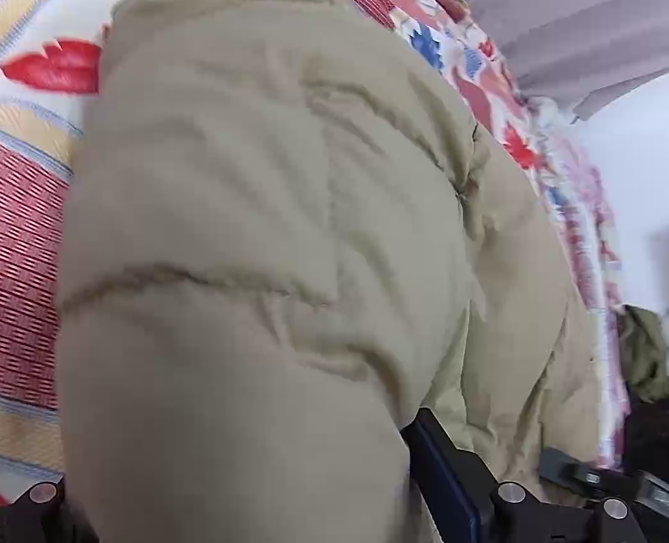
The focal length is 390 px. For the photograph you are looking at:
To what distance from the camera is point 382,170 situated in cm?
10.0

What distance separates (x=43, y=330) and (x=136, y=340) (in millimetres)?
88

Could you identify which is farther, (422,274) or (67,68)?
(67,68)

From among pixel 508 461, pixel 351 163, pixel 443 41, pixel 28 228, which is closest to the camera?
pixel 351 163

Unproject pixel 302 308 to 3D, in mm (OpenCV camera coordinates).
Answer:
(-6, 7, 75)

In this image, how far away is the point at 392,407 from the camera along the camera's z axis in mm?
88

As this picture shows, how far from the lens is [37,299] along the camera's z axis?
0.116 m

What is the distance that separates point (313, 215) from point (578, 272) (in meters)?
0.886

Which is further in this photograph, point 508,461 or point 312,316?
point 508,461

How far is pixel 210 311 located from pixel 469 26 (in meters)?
0.882

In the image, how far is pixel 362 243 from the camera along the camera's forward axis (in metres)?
0.088

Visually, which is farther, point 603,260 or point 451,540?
point 603,260

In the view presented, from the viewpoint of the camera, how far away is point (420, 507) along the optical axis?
8.8 cm

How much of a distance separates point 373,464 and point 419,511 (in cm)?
2.7

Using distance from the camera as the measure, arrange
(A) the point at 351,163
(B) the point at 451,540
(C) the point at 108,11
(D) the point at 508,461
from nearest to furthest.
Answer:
(B) the point at 451,540
(A) the point at 351,163
(D) the point at 508,461
(C) the point at 108,11

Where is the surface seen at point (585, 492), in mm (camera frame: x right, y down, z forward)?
(116, 92, 127)

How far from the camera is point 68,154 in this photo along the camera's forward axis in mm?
143

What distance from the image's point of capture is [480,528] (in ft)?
0.205

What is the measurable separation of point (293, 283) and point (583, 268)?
2.953ft

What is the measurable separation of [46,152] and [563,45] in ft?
4.027

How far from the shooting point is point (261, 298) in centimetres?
7.2

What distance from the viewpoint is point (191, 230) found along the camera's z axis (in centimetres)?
7.0

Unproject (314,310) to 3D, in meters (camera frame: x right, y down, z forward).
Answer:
(-0.004, 0.008, 0.076)
